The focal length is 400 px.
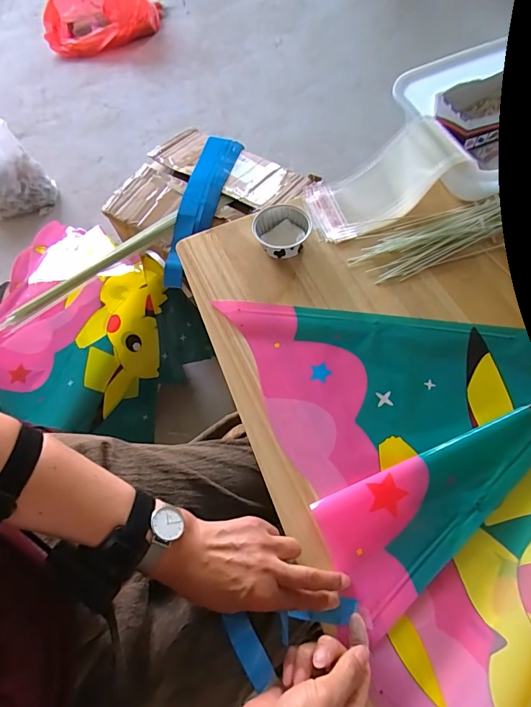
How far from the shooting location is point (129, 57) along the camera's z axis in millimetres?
1864

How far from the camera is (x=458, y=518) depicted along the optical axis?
0.43 meters

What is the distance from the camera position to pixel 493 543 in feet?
1.39

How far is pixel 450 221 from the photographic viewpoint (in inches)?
23.32

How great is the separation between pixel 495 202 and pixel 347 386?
0.36 meters

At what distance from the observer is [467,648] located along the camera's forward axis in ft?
1.25

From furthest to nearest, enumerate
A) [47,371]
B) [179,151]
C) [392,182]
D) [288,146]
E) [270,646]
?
[288,146]
[179,151]
[47,371]
[392,182]
[270,646]

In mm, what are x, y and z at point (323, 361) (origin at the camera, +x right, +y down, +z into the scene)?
(76, 10, 527)

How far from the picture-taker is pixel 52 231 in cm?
104.6

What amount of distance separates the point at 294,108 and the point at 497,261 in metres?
1.34

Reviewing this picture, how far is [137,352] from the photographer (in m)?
0.87

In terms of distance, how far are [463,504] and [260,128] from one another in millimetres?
1589

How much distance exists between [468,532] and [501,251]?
0.39 m

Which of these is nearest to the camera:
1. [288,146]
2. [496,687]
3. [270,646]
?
[496,687]

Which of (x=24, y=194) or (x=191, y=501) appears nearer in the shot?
(x=191, y=501)

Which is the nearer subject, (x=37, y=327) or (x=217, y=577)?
(x=217, y=577)

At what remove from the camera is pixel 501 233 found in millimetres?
583

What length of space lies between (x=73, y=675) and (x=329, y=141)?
1620 millimetres

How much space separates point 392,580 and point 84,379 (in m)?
0.67

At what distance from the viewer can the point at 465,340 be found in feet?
1.72

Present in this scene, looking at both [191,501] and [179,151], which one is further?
[179,151]

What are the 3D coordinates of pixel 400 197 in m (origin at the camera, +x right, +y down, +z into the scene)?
(0.198, -0.230, 0.592)

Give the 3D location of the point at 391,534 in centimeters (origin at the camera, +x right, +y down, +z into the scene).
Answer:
(13.4, 19.3, 43.0)
